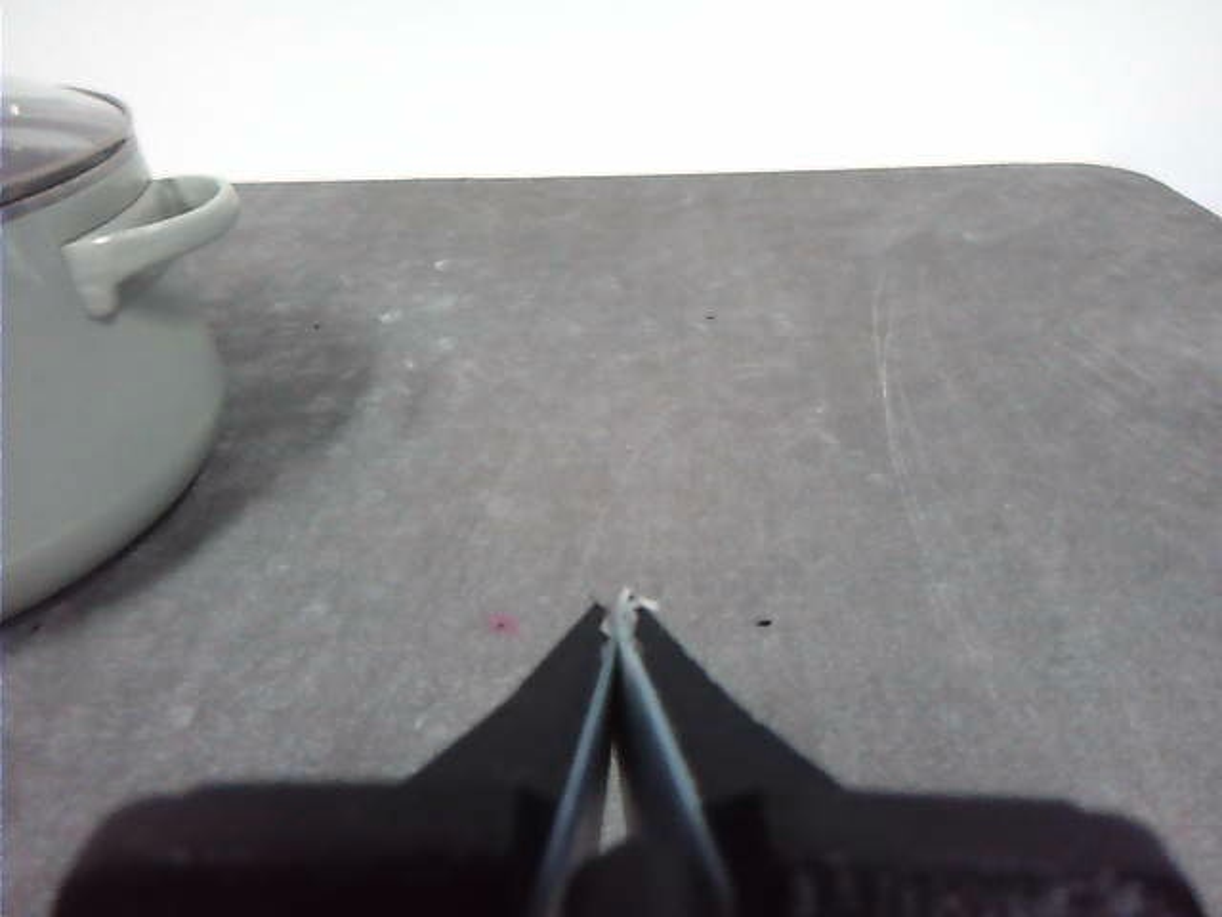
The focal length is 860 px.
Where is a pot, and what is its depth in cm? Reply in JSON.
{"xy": [94, 365], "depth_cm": 27.9}
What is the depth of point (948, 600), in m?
0.30
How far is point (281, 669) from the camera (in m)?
0.28
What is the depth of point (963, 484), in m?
0.35
